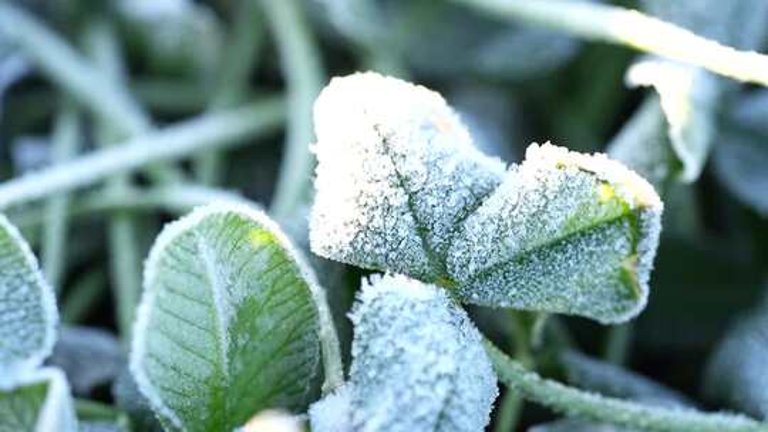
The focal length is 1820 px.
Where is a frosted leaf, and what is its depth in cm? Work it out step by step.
Pixel: (562, 238)
Opposite edges: (448, 260), (659, 220)
Size in pixels = √((659 − 448)² + (260 − 220)²) = 215 px
Actual size ≈ 1.8 cm
Distance = focal length × actual size / size in pixels = 1820 × 1.8 / 215 = 15.2 cm
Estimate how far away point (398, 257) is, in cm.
15.6
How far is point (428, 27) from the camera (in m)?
0.22
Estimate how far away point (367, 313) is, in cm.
14.7
